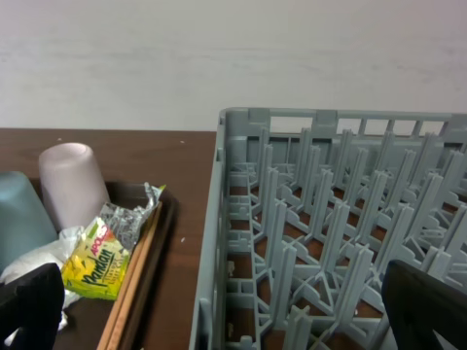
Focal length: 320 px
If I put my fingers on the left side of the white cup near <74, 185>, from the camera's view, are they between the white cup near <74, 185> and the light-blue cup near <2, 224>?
yes
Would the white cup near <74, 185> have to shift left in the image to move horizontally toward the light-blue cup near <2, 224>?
yes
